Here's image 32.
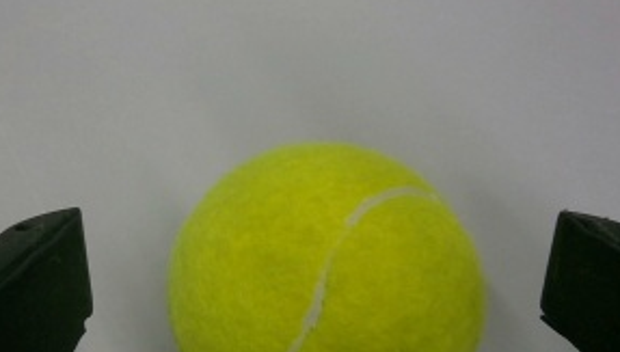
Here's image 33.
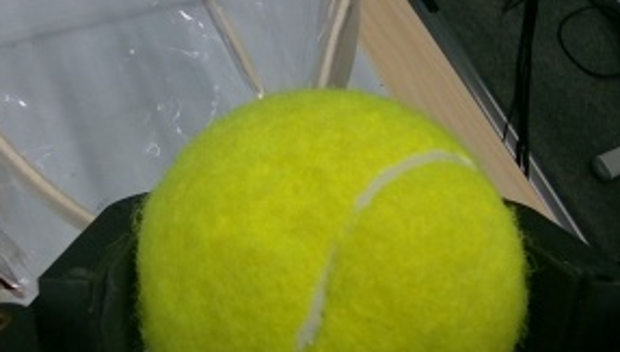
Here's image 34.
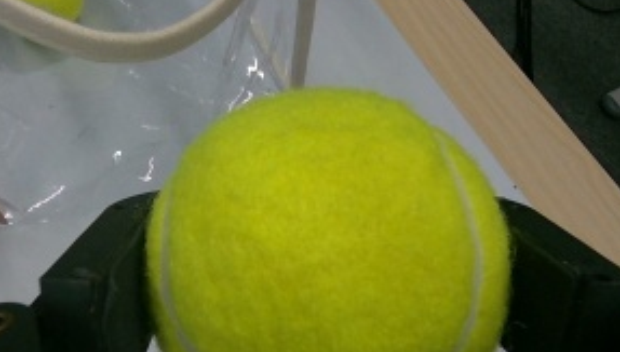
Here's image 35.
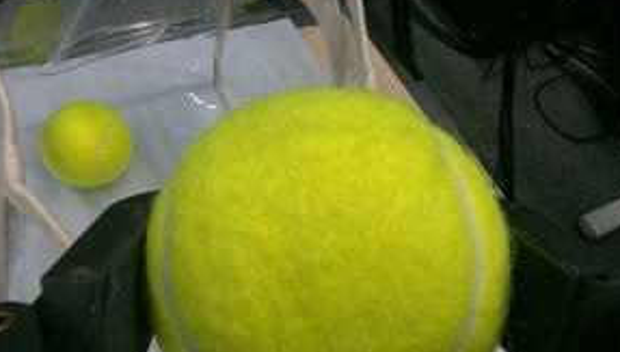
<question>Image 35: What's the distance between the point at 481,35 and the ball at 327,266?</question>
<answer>175.0 cm.</answer>
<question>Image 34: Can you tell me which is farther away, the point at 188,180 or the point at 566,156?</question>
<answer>The point at 566,156.</answer>
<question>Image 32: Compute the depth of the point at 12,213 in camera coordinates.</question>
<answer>14.5 cm.</answer>
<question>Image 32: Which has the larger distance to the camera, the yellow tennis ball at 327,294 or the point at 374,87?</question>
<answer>The point at 374,87.</answer>
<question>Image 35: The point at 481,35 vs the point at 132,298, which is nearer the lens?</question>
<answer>The point at 132,298.</answer>
